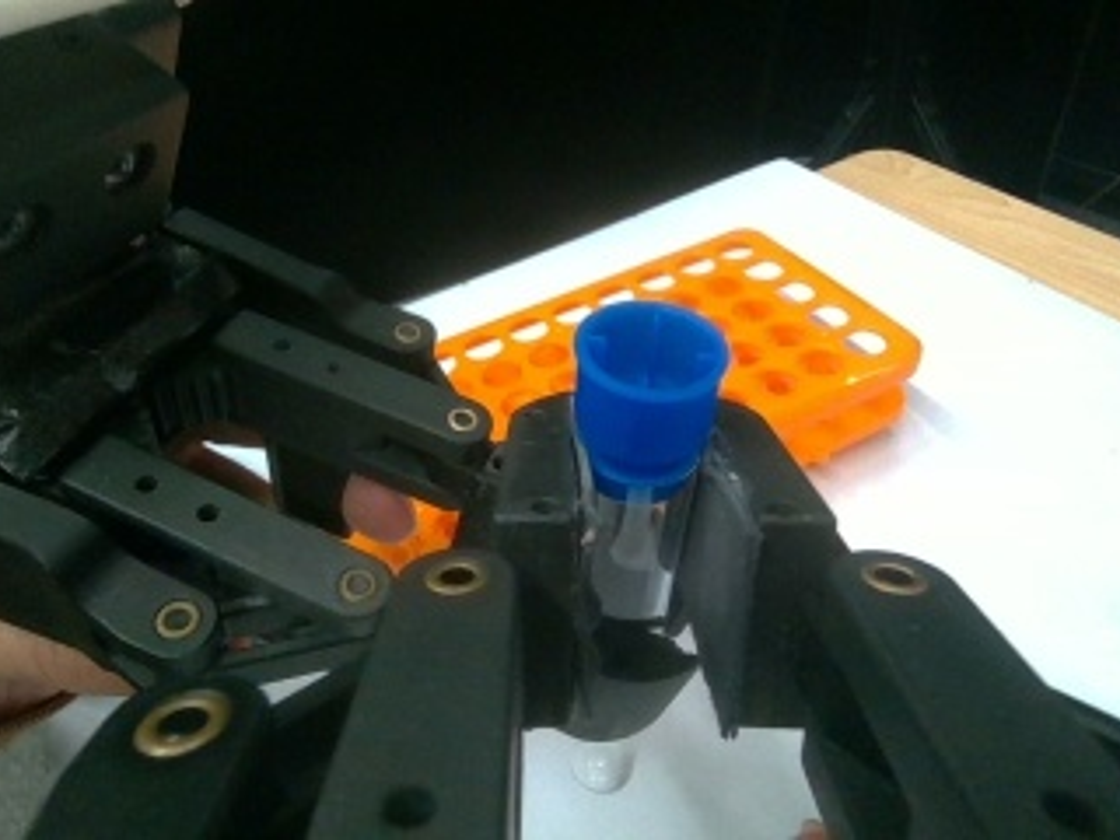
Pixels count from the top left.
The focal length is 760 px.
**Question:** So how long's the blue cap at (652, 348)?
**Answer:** Maybe 19 millimeters.

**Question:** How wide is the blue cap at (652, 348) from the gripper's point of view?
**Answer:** roughly 12 millimeters

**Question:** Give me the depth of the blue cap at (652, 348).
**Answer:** I'd estimate 70 millimeters.

